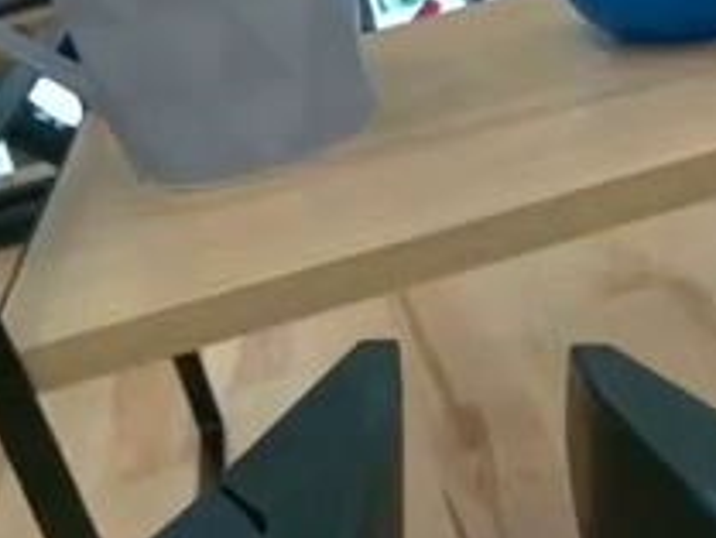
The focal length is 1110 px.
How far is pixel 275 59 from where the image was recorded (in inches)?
11.10

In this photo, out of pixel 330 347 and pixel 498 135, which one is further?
pixel 330 347

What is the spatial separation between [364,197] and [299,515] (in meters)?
0.20

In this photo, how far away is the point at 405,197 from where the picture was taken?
0.26 meters

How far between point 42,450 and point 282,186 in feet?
0.33

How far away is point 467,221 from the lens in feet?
0.78

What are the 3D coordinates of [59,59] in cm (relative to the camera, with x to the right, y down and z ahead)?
(-7.7, -5.4, 28.9)

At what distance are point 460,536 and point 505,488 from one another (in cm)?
2.8

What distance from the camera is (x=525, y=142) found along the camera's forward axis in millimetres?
269

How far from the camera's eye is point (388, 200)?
0.26 m

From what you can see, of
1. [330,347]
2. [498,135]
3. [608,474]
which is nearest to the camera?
[608,474]

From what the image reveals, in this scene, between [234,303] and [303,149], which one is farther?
[303,149]

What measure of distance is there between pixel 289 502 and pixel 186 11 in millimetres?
216

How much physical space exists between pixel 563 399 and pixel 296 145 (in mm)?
201

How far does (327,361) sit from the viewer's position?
20.66 inches

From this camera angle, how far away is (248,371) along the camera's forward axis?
0.54 metres

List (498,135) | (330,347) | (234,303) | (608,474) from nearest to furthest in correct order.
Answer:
1. (608,474)
2. (234,303)
3. (498,135)
4. (330,347)

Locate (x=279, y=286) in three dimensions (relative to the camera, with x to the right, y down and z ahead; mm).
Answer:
(-16, 3, 237)

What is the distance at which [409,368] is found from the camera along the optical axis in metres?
0.50

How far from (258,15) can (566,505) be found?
0.21 m

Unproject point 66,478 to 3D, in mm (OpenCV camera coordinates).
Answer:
(-55, 39, 215)

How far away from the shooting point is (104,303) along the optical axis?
0.25 meters
